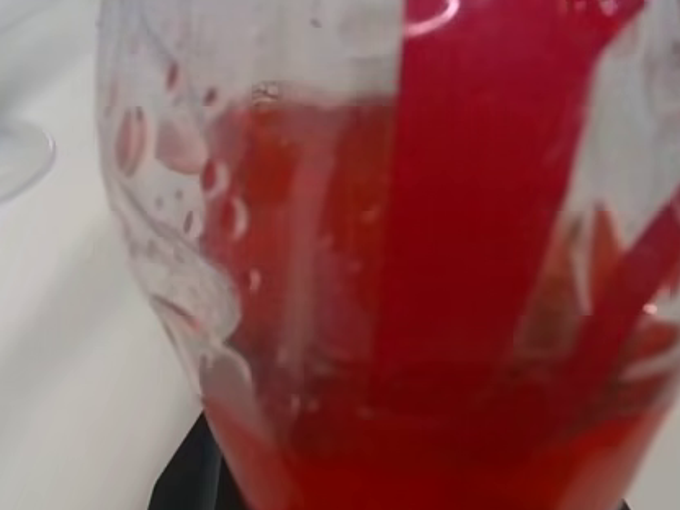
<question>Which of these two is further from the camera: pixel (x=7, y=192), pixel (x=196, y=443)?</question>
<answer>pixel (x=7, y=192)</answer>
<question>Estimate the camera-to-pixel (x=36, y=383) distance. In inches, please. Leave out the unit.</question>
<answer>6.6</answer>
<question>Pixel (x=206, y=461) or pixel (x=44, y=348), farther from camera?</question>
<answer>pixel (x=44, y=348)</answer>
